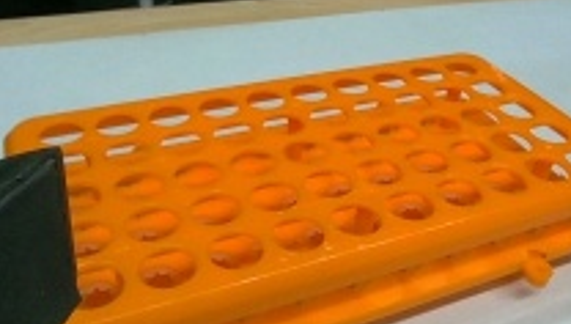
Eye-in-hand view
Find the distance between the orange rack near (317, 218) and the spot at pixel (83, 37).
Around 33.1 centimetres, point to point.
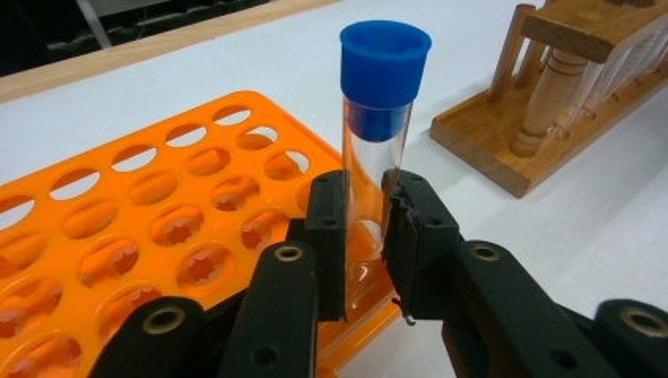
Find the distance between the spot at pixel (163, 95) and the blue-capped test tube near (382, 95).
Around 24.9 centimetres, point to point.
